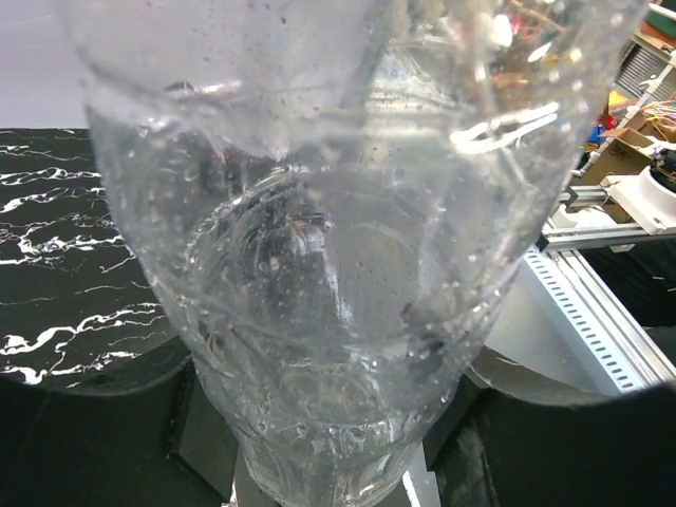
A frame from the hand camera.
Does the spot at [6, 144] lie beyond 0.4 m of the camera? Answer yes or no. Yes.
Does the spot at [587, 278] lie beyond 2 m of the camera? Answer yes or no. No.
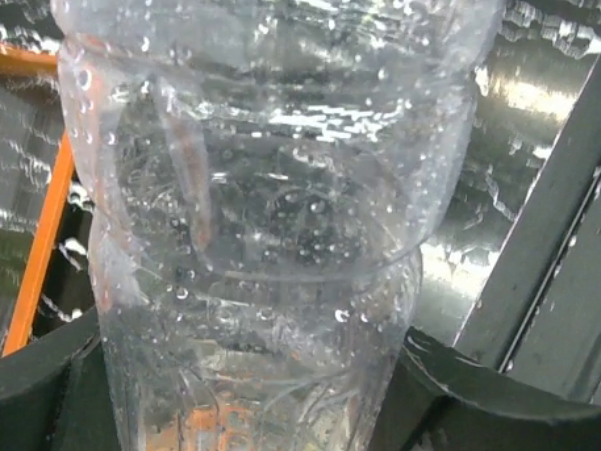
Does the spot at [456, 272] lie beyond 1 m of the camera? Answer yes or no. No.
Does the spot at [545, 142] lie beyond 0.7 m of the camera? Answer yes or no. No.
